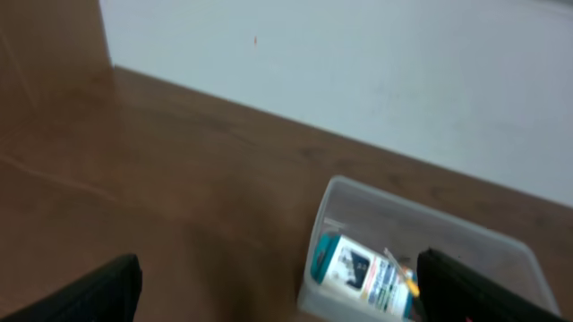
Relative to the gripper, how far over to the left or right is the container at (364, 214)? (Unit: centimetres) right: 12.3
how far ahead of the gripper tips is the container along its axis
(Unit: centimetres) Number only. 31.5
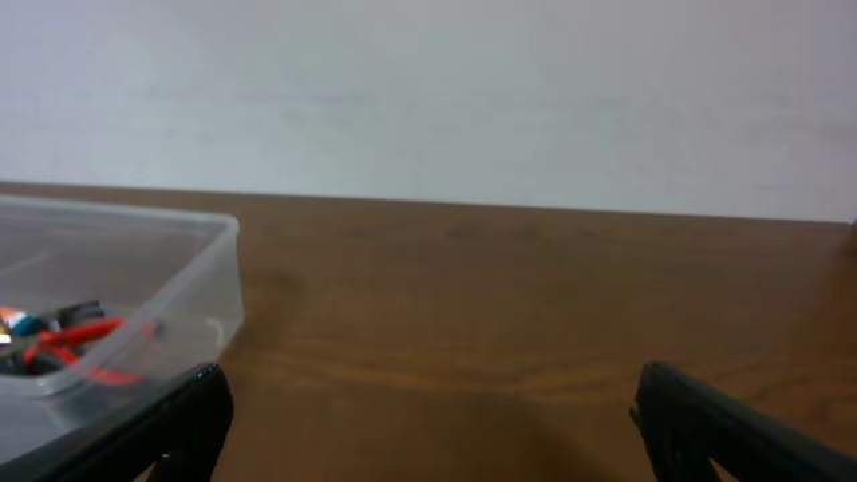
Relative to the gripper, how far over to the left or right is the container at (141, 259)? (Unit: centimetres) left: 24.9
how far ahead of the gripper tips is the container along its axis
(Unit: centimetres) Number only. 26.2
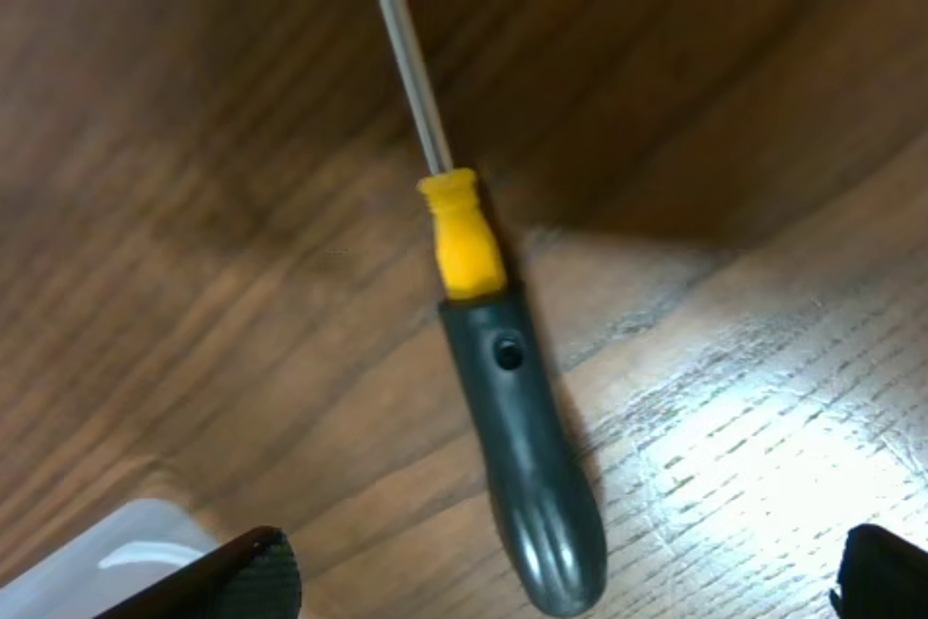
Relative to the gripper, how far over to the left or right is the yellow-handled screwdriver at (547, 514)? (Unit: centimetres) left: 0.2
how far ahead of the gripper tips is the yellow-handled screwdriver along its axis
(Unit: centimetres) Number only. 3.3
